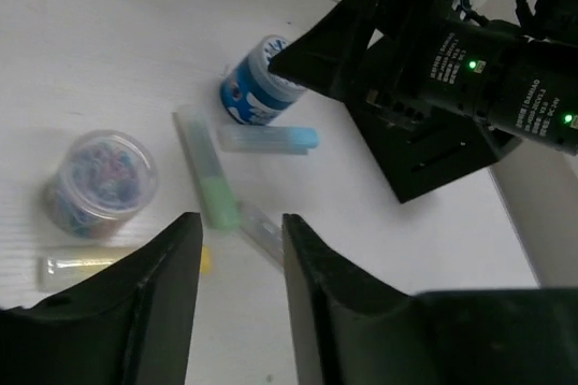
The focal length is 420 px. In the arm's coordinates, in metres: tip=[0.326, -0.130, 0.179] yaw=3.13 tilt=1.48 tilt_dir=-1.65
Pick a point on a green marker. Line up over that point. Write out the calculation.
Green marker: pixel (212, 182)
Where the gripper would land: (96, 319)
Offset right in the picture ≈ 0.068 m
Offset up in the picture ≈ 0.117 m
Picture right, in the arm's axes = (cos(yaw), sin(yaw)) = (cos(3.13), sin(3.13)) = (-1.000, 0.012)
Picture up, in the arm's axes = (-sin(yaw), cos(yaw)) = (-0.012, -1.000)
Move = offset right × picture right + offset up × picture up = 0.068 × (-1.000, 0.012) + 0.117 × (-0.012, -1.000) = (-0.069, -0.116) m
Target = tip + move = (0.326, -0.130) + (-0.069, -0.116) = (0.257, -0.246) m
Length of the move = √((-0.069)² + (-0.116)²) = 0.135 m
Already lined up (within 0.02 m)? 0.135 ≥ 0.02, so no
